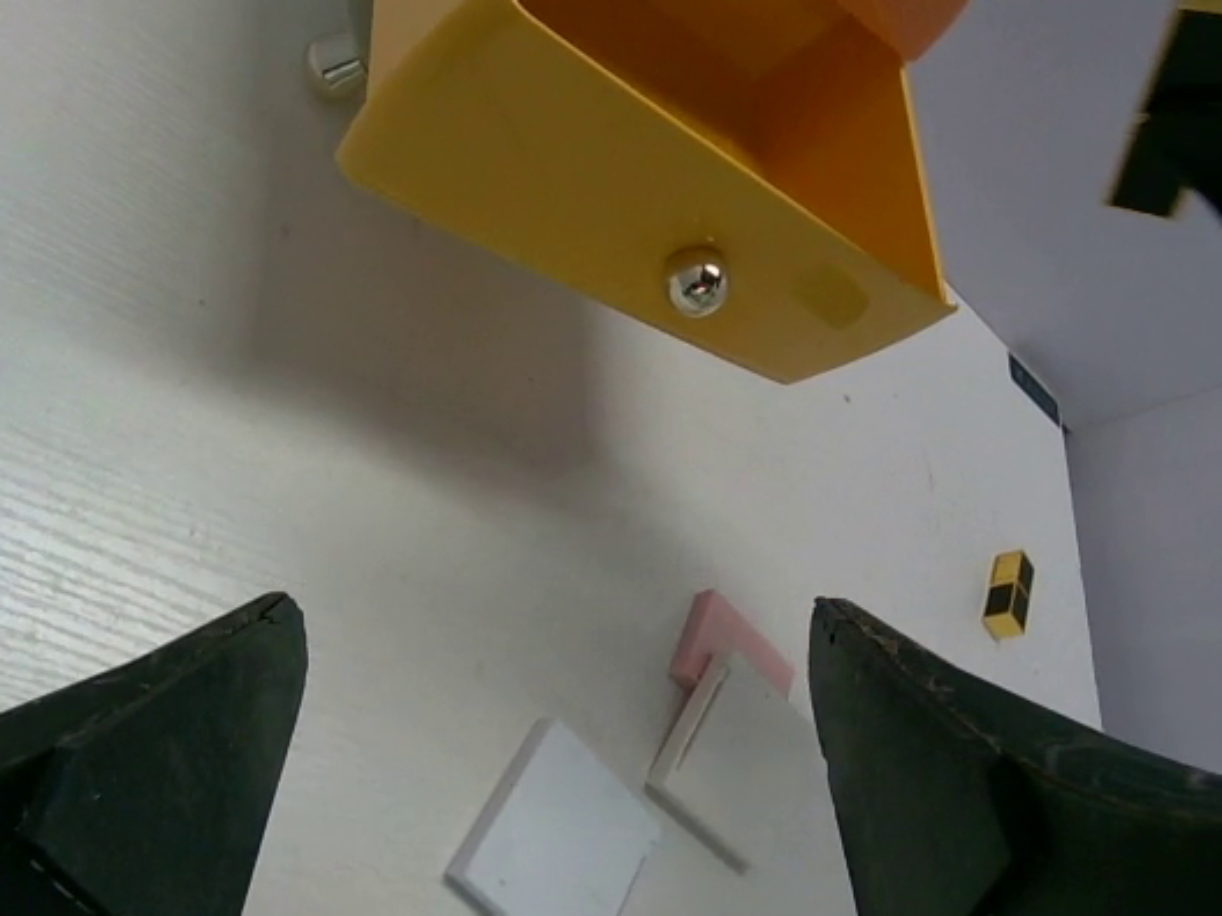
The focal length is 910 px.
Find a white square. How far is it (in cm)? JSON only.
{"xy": [559, 842], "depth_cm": 35.6}
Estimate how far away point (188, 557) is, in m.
0.300
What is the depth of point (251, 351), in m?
0.335
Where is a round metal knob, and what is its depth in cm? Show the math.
Location: (699, 286)
Edge pixels: (696, 249), (696, 316)
Span in the image = 316 - 249 = 67 px
Actual span: about 2.1 cm
Depth = focal length * actual span / span in the image = 910 * 2.1 / 67 = 28.5 cm
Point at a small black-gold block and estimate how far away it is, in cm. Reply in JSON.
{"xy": [1012, 576], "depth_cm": 70.2}
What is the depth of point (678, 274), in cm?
29.5
